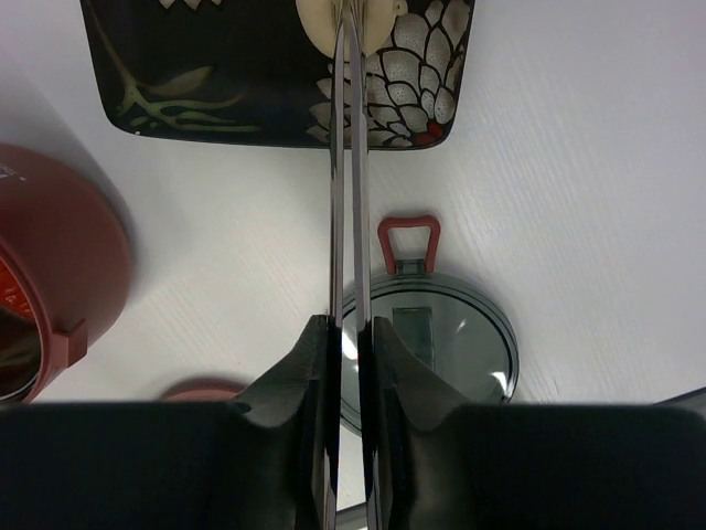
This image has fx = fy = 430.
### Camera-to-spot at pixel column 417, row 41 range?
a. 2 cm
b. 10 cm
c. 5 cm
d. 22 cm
d

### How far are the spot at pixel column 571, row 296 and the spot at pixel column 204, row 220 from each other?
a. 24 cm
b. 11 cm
a

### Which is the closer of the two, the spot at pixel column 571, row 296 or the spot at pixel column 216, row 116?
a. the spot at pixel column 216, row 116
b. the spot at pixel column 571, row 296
a

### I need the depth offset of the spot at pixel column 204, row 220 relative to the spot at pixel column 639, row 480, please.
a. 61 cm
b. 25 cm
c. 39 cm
b

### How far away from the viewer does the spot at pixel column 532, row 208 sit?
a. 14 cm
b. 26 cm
b

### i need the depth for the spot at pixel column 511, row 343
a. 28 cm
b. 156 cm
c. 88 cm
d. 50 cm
a

